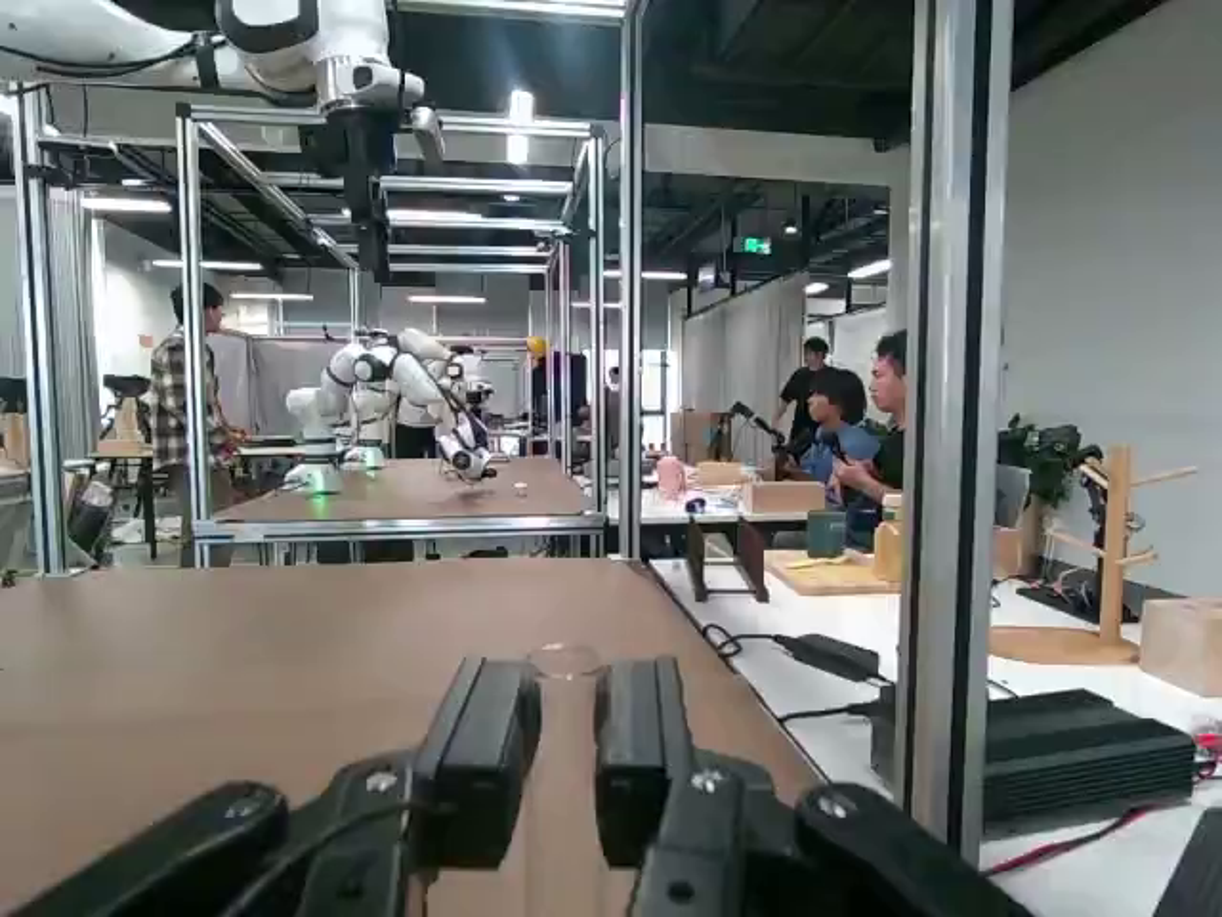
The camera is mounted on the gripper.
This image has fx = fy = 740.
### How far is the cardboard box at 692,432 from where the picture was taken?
6366 mm.

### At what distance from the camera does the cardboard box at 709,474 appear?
Its depth is about 2933 mm.

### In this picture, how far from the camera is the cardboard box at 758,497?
About 2490 mm from the camera.

